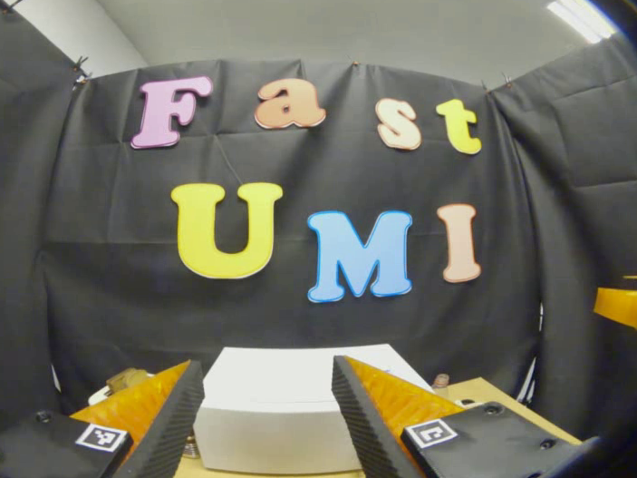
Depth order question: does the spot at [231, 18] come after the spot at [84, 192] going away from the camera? yes
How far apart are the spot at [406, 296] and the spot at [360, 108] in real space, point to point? 81.5 cm
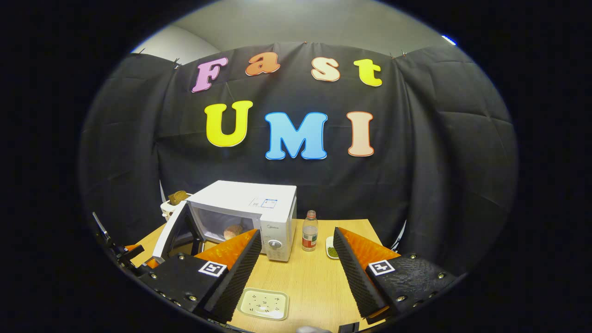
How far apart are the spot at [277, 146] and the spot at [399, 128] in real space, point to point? 76.8 cm
